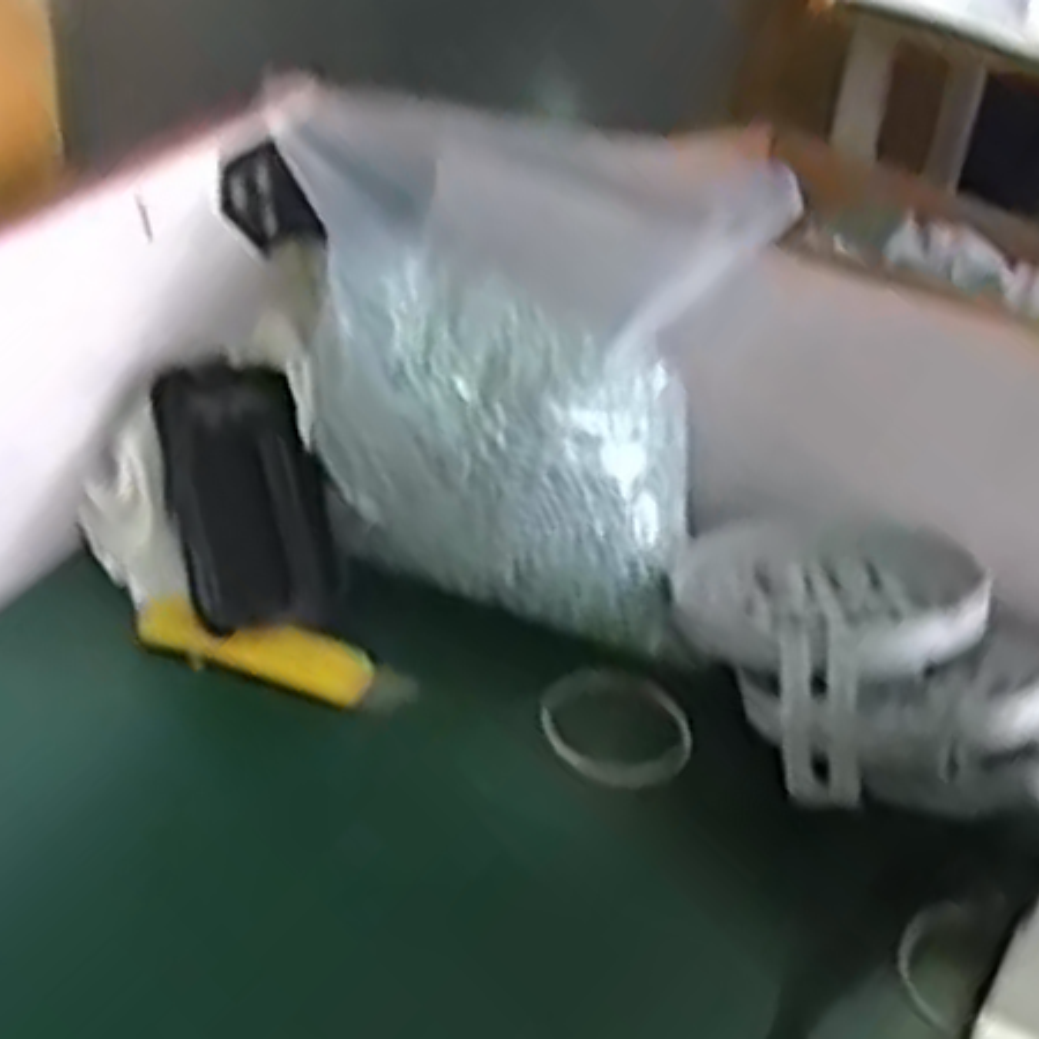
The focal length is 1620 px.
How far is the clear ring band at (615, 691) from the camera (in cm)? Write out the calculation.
Edges: (540, 726), (690, 726)
Physical size ≈ 5.1 cm
Apparent size = 690 - 540 = 150 px
Depth = focal length × physical size / apparent size = 1620 × 5.1 / 150 = 55.1 cm
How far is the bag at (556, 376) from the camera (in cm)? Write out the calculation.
Edges: (267, 106), (785, 233)
Physical size ≈ 19.3 cm
Apparent size = √((785 - 267)² + (233 - 106)²) = 533 px
Depth = focal length × physical size / apparent size = 1620 × 19.3 / 533 = 58.7 cm
